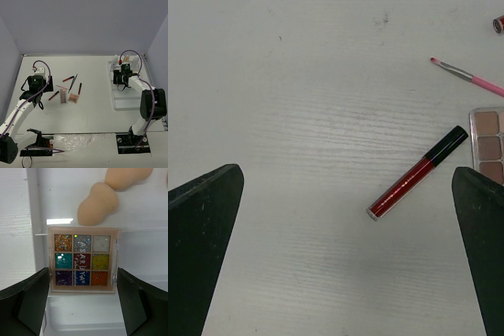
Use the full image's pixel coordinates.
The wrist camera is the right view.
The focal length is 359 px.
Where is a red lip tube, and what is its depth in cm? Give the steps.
Location: (417, 174)
Edges: (370, 216), (464, 129)
Apparent span = √((464 - 370)² + (216 - 129)²) = 128 px
Real span ≈ 10.4 cm
Distance = focal length × real span / apparent span = 359 × 10.4 / 128 = 29.2 cm
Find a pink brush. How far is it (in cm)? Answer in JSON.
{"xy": [494, 86], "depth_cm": 30.0}
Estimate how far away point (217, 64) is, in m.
0.32
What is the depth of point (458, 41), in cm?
30.9
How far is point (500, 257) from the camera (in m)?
0.10
